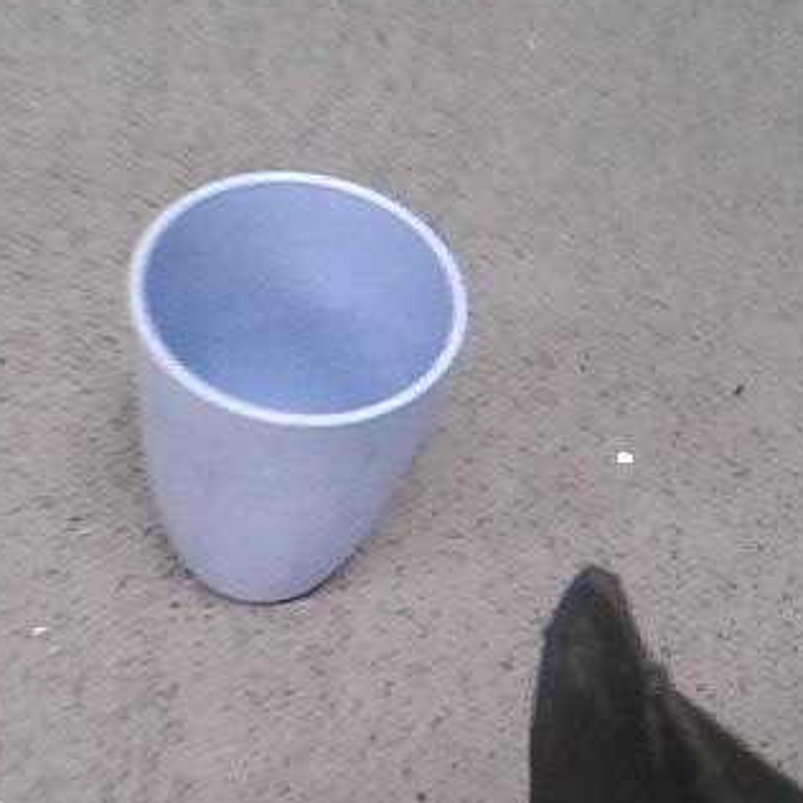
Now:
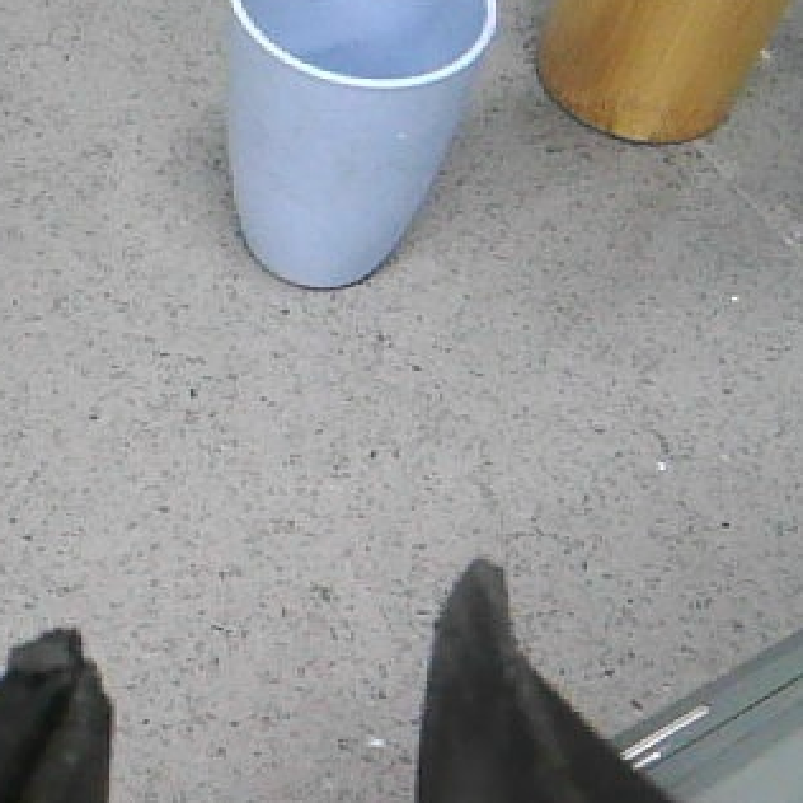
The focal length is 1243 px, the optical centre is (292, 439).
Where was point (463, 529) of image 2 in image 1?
out of view
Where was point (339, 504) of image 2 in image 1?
out of view
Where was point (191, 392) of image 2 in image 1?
hidden
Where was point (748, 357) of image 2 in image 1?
out of view
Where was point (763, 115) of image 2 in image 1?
out of view
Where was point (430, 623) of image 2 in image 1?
out of view
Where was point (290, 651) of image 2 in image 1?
out of view
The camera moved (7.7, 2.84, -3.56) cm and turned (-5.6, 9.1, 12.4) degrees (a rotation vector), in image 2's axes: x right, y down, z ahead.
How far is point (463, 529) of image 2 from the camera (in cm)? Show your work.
Same point in image 1: out of view, so can't triangulate
Depth by eye ≈ 39.1 cm
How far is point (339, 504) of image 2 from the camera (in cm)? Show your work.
Same point in image 1: out of view, so can't triangulate
Depth by eye ≈ 39.2 cm
